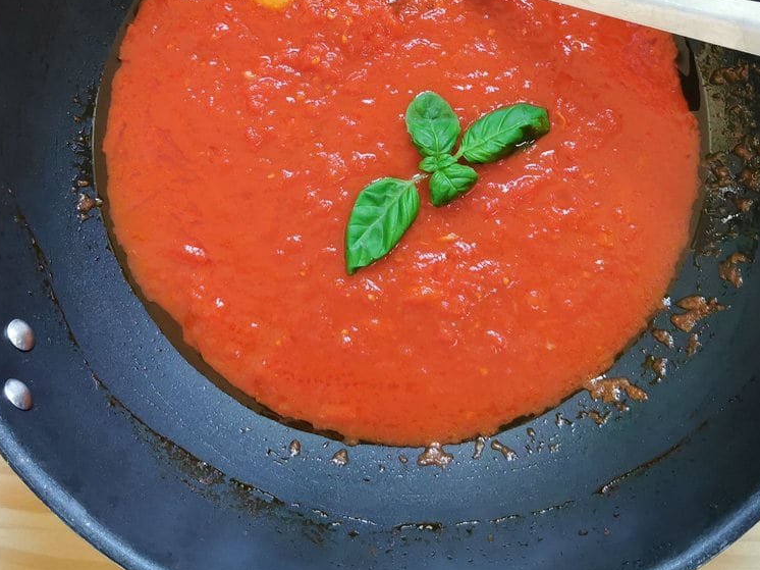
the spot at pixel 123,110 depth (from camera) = 14.7in
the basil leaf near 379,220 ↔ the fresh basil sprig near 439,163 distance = 1.0in
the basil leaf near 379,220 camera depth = 13.4in
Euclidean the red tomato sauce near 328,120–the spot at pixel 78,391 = 4.8in
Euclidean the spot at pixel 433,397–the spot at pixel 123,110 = 5.7in
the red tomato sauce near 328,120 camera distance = 14.2in
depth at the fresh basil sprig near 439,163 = 13.5in
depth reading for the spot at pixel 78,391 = 14.1in
